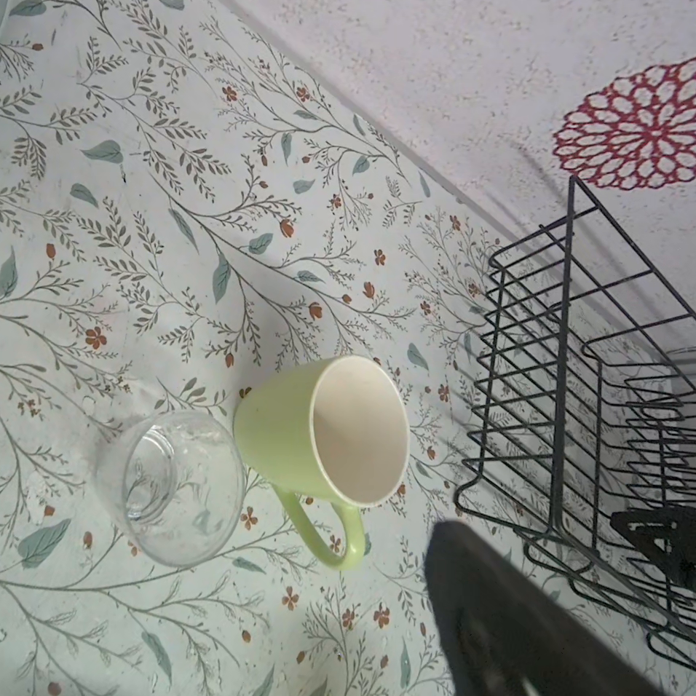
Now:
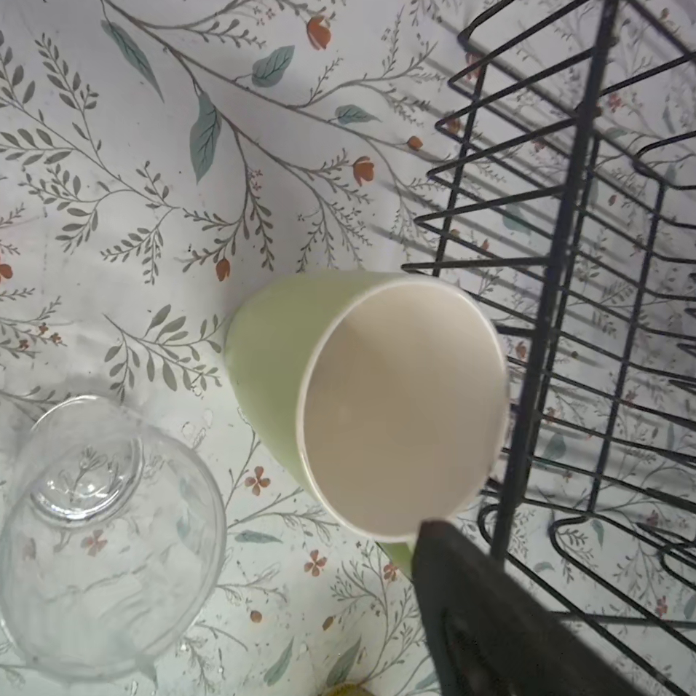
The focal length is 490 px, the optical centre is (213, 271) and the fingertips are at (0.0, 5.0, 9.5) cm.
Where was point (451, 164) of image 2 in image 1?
[369, 315]
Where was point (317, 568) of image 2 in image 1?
[291, 603]
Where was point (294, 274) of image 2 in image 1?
[273, 370]
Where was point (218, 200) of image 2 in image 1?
[228, 316]
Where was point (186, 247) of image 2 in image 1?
[207, 342]
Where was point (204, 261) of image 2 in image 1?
[218, 353]
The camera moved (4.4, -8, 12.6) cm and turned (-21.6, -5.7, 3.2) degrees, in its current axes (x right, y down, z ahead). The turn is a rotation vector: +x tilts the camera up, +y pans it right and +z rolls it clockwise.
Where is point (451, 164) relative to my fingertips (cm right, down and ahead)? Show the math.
Same point in image 1: (369, 315)
Lens distortion: small, but non-square pixels can throw off triangulation
Depth ≈ 27.9 cm
Right of the camera ≈ 13.6 cm
Down from the camera ≈ -5.7 cm
Offset = (right, down, depth) - fingertips = (13.6, -5.7, 27.9) - (0.0, 5.0, 9.5) = (13.6, -10.7, 18.4) cm
Between the fingers? no
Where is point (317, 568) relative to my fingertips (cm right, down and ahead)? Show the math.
Same point in image 1: (291, 603)
Lens distortion: small
Corrected for the turn = (291, 603) rotated by (21.6, 5.7, -3.2) degrees = (338, 378)
Disparity in y = 378 - 568 = -190 px
Pixels from centre = 378 - 271 = 107 px
Depth = (focal length · move down - pixels from centre · move ahead) / disparity = (490 · (-8) - 107 · 12.6) / (-190) = (-3920 - 1348.2) / (-190) = -5268.2 / (-190) = 27.7 cm
Right of the camera ≈ 5.9 cm
Down from the camera ≈ 15.8 cm
Offset = (right, down, depth) - fingertips = (5.9, 15.8, 27.7) - (0.0, 5.0, 9.5) = (5.9, 10.8, 18.2) cm
Between the fingers? no
